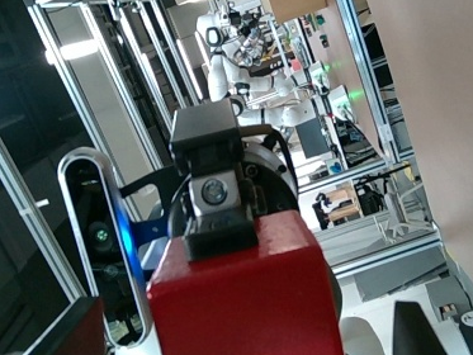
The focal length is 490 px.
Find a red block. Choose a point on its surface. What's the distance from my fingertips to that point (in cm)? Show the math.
Where the fingertips would meet: pixel (252, 310), depth ≈ 16.4 cm
Red block: pixel (246, 322), depth ≈ 12.1 cm
Ahead = object depth − fingertip depth = 12.1 − 16.4 = -4.3 cm
Right of the fingertips ≈ 0.1 cm
Down from the fingertips ≈ -1.2 cm
Distance = √(ahead² + right² + down²) = √((-4.3)² + 0.1² + (-1.2)²) = 4.5 cm
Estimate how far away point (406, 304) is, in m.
0.14
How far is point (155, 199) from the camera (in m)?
0.29
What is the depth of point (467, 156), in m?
0.98
